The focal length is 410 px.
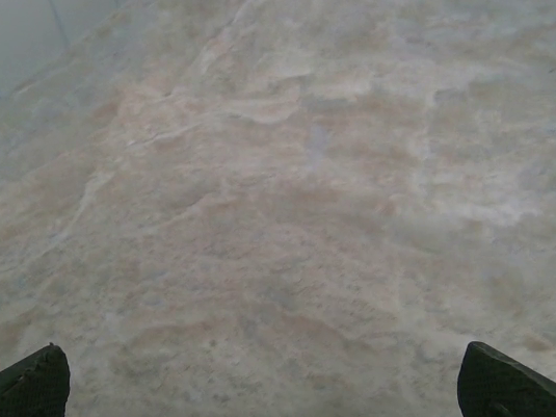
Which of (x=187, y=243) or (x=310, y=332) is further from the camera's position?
(x=187, y=243)

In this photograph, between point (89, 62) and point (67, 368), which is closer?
point (67, 368)

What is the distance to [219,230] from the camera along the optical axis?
0.160 meters

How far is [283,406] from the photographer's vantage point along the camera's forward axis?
116 mm

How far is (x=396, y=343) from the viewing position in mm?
130

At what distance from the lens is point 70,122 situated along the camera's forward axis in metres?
0.208

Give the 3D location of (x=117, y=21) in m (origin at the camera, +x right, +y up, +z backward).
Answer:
(-0.114, 0.133, -0.289)

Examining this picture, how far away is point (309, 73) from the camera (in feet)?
0.794

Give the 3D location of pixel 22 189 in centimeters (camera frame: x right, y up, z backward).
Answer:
(-11.3, 0.8, -17.4)

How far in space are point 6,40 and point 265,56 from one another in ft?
0.610

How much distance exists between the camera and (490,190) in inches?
7.02

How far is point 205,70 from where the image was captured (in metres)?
0.243

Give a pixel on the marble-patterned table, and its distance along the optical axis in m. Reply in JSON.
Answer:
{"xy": [270, 183], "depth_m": 0.179}

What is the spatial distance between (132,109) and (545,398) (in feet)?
0.686

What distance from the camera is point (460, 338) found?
0.132 metres

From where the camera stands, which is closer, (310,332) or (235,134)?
(310,332)

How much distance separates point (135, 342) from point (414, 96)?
18.7 cm

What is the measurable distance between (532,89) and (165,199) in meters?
0.207
